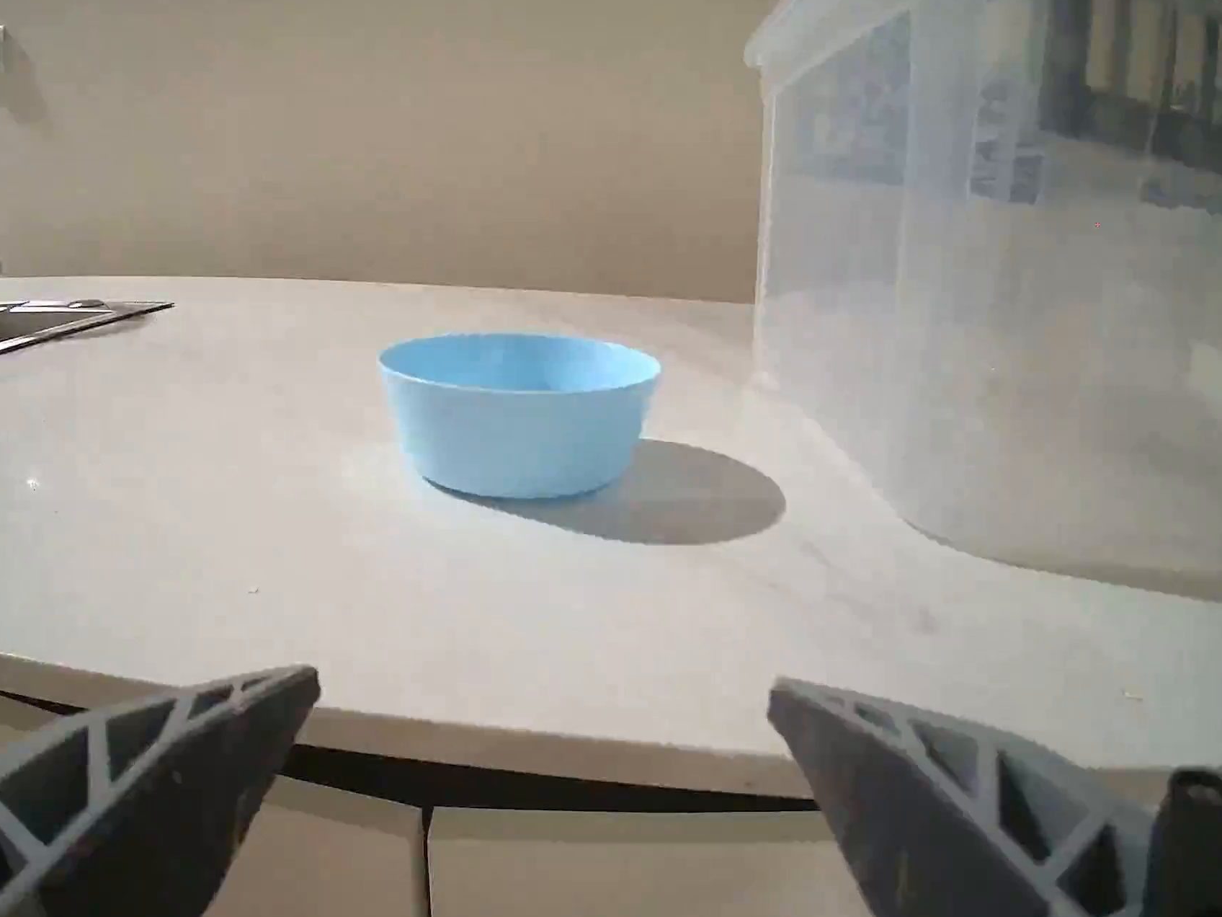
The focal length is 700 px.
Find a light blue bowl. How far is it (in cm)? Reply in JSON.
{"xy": [501, 416], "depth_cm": 24.6}
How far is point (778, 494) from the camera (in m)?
0.295
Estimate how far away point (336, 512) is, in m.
0.257
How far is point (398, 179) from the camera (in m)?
1.096
